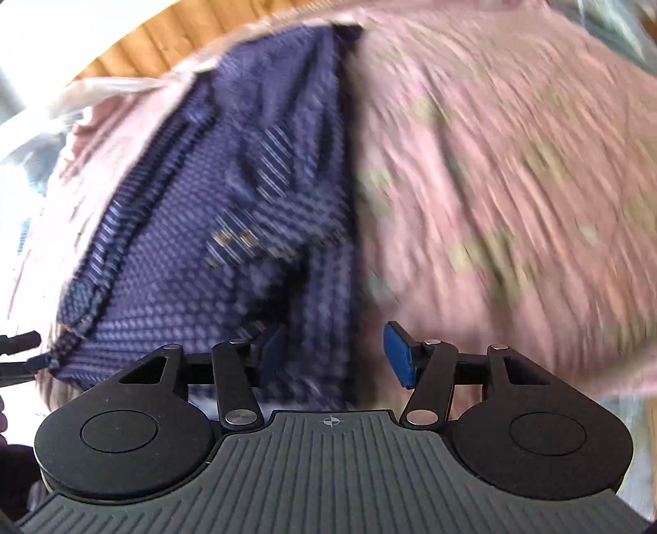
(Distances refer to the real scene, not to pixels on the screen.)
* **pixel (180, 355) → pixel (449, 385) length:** 81 millimeters.
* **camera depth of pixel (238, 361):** 87 millimeters.
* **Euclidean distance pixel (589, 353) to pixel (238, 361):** 214 millimeters.
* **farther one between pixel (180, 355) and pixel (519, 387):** Pixel (180, 355).
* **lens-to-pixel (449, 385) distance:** 74 millimeters.
